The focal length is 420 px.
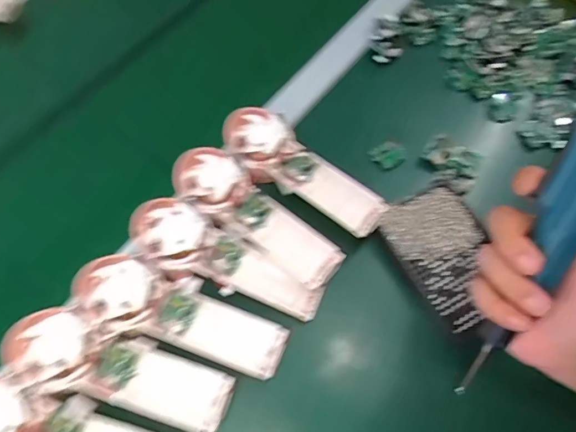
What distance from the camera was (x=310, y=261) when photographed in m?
0.385

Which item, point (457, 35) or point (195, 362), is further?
point (457, 35)

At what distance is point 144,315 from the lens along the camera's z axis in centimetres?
36.5

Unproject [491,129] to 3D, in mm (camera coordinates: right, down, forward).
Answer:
(241, -102, 501)

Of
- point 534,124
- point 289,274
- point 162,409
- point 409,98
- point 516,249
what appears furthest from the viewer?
point 409,98

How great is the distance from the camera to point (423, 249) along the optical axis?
15.73 inches

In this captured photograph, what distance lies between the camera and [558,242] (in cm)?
26.9

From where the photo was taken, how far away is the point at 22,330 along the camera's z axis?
1.112 feet

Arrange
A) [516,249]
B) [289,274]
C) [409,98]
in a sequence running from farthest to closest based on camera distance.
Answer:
[409,98] > [289,274] > [516,249]

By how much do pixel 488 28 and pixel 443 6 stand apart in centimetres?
6.8

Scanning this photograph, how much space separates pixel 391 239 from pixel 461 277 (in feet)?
0.235

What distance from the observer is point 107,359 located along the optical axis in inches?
13.60

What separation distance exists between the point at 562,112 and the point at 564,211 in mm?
262

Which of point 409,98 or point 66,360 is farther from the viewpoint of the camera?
point 409,98

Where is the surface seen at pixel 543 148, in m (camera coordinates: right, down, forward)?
(0.278, -0.074, 0.462)

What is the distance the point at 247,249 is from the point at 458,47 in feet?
1.200

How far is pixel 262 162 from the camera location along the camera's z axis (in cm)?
42.5

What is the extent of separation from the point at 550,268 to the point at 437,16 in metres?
0.398

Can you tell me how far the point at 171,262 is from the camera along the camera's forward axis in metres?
0.378

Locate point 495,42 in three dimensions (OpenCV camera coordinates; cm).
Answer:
(24.8, -20.7, 50.6)

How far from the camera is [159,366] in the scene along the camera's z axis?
34.3cm

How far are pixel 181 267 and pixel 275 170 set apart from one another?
0.129 metres
